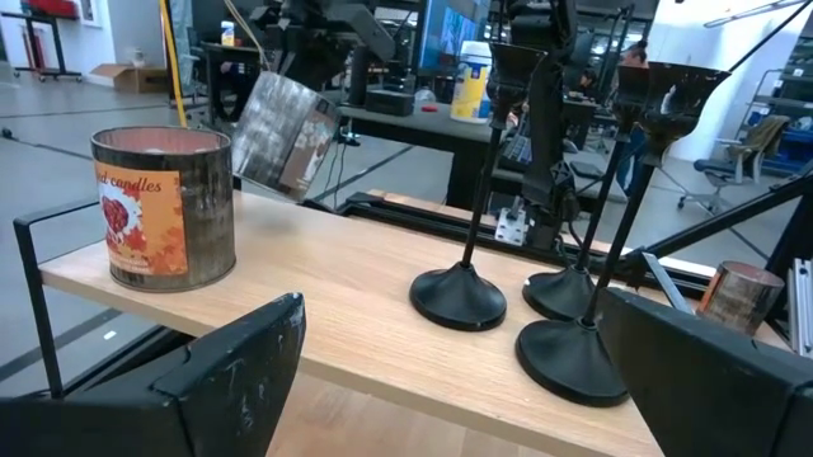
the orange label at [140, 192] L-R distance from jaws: 15.9 cm to the left
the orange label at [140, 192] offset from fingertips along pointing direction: 12.1 cm
